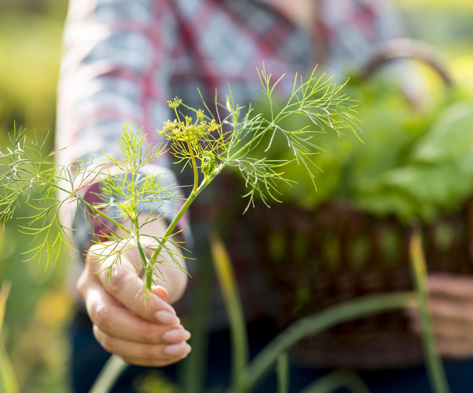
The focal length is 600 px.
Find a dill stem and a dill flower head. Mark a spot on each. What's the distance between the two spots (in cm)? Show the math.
Dill stem: at (175, 223), depth ≈ 44.4 cm
Dill flower head: at (187, 126), depth ≈ 42.5 cm
Gap in the image plane ≈ 7.0 cm
Depth gap = 44.4 − 42.5 = 1.9 cm
Total distance = √(gap in the image plane² + depth gap²) = √(7.0² + 1.9²) = 7.3 cm
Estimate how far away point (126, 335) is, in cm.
49.5
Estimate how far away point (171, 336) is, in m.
0.479
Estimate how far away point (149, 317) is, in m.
0.483
